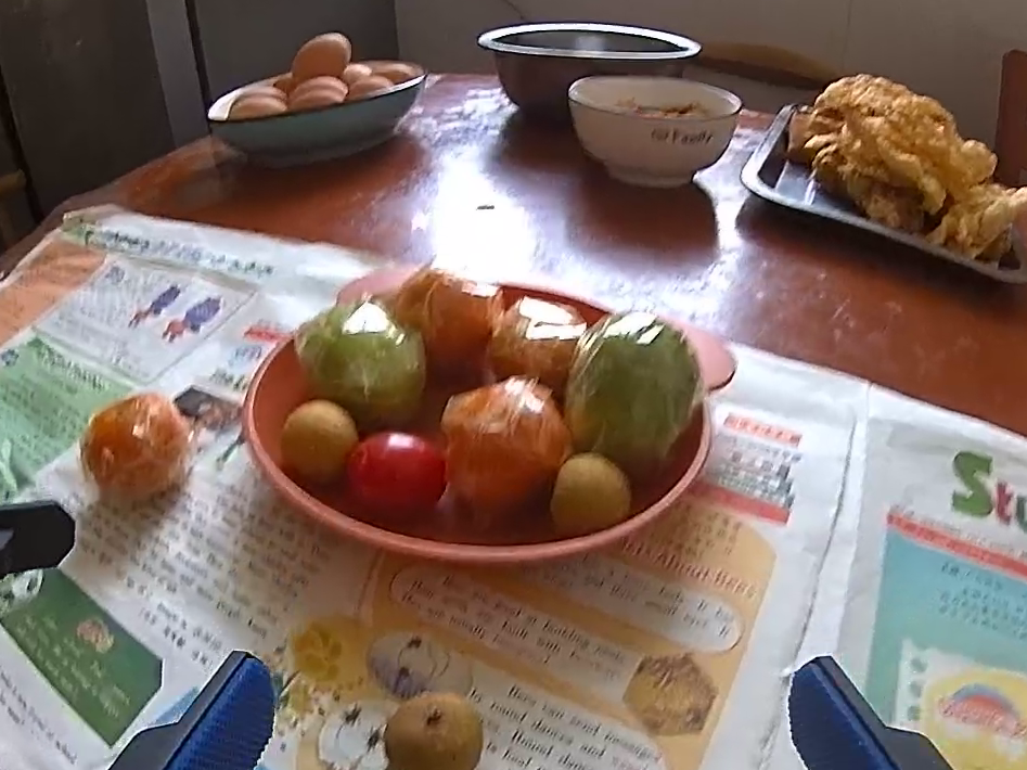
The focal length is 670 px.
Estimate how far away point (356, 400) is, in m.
0.21
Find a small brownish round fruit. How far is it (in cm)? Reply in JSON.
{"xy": [432, 743], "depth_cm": 14.2}
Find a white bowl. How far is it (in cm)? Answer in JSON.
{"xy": [649, 151], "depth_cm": 36.8}
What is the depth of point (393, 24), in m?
1.08
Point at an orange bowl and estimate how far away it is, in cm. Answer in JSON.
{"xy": [264, 410], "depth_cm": 21.5}
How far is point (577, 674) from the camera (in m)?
0.17
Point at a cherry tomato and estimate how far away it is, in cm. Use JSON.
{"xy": [396, 474], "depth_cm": 19.2}
